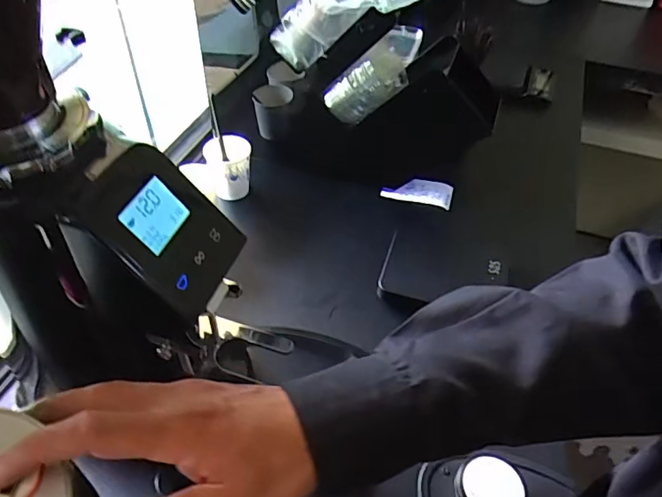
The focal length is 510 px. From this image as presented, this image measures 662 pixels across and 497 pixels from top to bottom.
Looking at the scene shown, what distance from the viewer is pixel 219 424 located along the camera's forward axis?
0.25 metres

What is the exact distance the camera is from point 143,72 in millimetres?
1698

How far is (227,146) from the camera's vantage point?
0.77 metres

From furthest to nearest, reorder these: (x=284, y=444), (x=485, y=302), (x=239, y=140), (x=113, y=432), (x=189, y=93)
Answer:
(x=189, y=93) → (x=239, y=140) → (x=485, y=302) → (x=284, y=444) → (x=113, y=432)

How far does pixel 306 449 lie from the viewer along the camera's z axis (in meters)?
0.26

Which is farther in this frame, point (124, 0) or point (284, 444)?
point (124, 0)

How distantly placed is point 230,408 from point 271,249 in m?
0.50

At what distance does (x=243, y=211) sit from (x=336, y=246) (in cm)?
15.4

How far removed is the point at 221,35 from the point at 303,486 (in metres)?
0.97

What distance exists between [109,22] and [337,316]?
4.612 ft

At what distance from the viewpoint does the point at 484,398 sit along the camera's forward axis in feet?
0.96

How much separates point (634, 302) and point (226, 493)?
0.26 m

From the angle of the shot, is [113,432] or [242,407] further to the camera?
[242,407]

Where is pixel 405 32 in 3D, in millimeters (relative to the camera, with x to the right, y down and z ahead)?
(122, -353, 853)

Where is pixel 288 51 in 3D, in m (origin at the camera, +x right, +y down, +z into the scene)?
(-0.058, -0.264, 0.691)

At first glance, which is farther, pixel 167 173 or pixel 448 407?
pixel 167 173

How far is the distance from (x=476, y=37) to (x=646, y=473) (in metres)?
0.71

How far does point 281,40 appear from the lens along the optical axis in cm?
68.3

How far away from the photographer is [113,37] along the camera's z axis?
5.340 ft

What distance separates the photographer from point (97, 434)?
22.7cm

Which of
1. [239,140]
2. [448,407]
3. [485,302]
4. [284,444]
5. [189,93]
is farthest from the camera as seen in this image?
[189,93]

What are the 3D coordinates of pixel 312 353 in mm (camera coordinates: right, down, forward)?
(-23, 125, 601)

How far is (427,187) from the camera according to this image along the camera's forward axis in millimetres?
830
